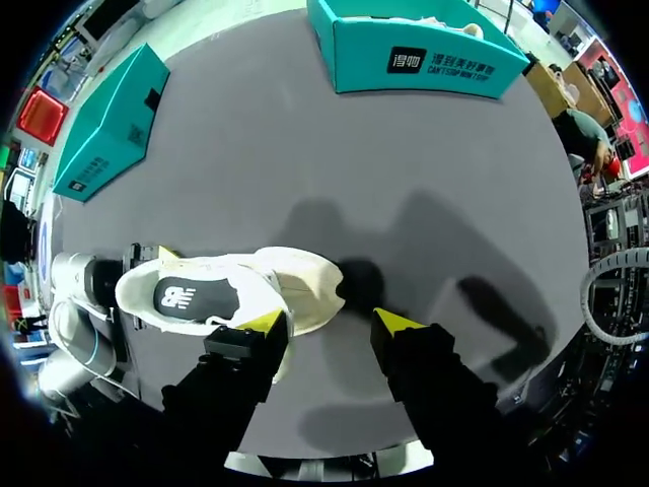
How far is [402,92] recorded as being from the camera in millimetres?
292

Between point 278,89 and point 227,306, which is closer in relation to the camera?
point 227,306

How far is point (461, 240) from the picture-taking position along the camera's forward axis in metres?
0.26

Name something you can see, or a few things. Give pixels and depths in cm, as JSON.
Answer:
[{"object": "shoe", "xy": [228, 294], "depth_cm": 23.8}]

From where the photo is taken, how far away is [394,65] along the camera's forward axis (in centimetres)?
23.4

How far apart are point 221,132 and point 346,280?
0.997ft

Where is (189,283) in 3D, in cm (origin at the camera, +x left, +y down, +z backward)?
(18.3, 6.5, -23.3)

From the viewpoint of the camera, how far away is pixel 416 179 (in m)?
0.28

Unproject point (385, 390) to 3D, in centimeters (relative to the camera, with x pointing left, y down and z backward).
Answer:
(-8.1, 22.3, -24.0)

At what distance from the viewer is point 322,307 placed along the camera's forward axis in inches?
8.20

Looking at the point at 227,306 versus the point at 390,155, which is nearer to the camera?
the point at 227,306

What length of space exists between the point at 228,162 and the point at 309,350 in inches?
11.52

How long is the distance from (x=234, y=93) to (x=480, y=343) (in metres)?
0.60

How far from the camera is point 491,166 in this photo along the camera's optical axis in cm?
27.3

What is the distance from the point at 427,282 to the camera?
0.26 metres

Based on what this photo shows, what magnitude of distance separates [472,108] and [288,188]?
0.37m

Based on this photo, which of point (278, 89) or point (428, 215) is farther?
point (278, 89)

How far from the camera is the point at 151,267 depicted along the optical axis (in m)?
0.20
